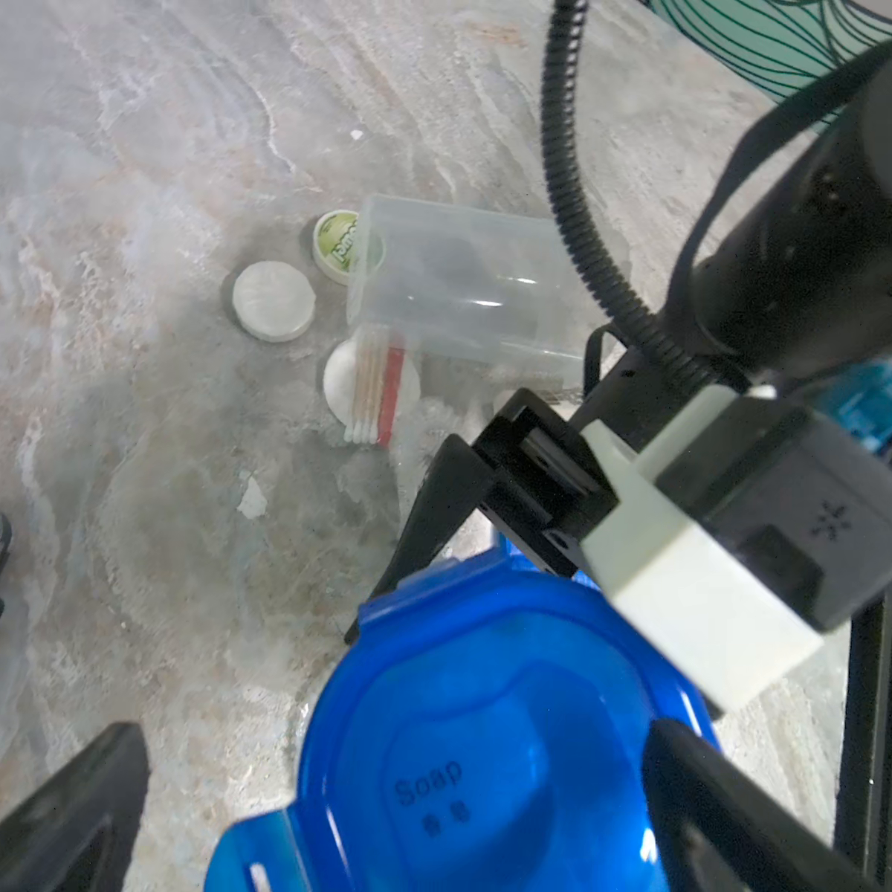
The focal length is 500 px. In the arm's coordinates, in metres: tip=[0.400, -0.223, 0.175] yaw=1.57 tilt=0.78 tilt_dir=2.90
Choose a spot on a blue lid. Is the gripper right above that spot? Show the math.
Blue lid: at (496, 695)
Where the gripper would land: (383, 731)
Offset right in the picture ~ 0.021 m
Offset up in the picture ~ 0.006 m
Picture right, in the arm's axes = (cos(yaw), sin(yaw)) = (cos(1.57), sin(1.57)) = (0.001, 1.000)
Picture up, in the arm's axes = (-sin(yaw), cos(yaw)) = (-1.000, 0.001)
Move = offset right * picture right + offset up * picture up = 0.021 * (0.001, 1.000) + 0.006 * (-1.000, 0.001) = (-0.006, 0.021) m
Target = tip + move = (0.400, -0.223) + (-0.006, 0.021) = (0.394, -0.202) m
Length of the move = sqrt((-0.006)**2 + 0.021**2) = 0.022 m
Lined up (within 0.02 m)? 0.022 >= 0.02, so no
